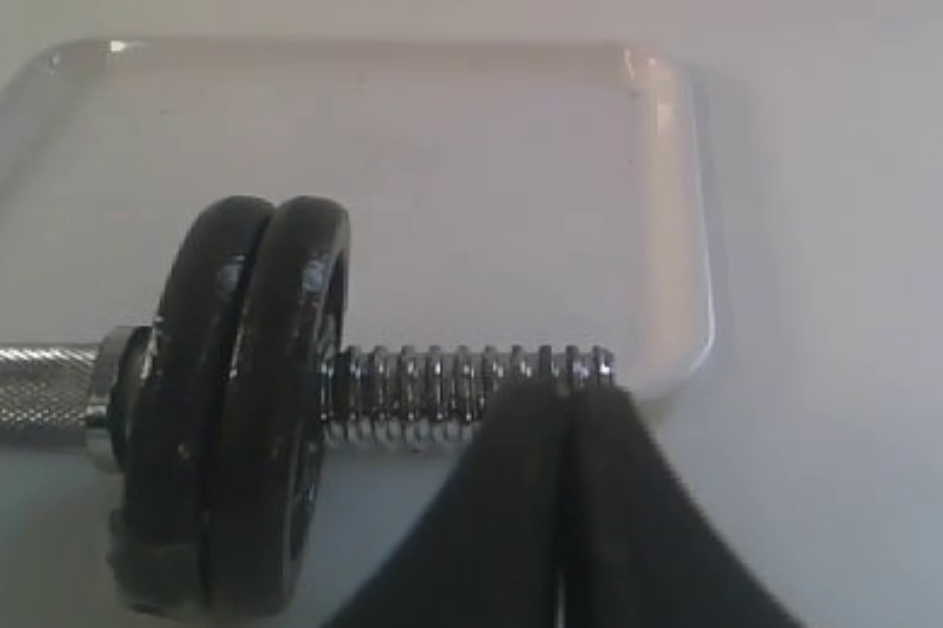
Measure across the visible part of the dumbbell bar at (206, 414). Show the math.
Real span: about 6.0 cm
Edge pixels: (164, 289), (273, 609)
Apparent span = sqrt((273 - 164)^2 + (609 - 289)^2) = 338 px
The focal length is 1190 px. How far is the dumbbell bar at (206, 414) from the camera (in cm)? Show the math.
Distance from the camera = focal length * real span / apparent span = 1190 * 6.0 / 338 = 21.1 cm
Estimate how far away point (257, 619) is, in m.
0.23
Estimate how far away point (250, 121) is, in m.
0.40
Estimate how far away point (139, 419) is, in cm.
20.0
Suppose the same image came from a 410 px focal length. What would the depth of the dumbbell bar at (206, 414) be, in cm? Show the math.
Distance from the camera = focal length * real span / apparent span = 410 * 6.0 / 338 = 7.3 cm
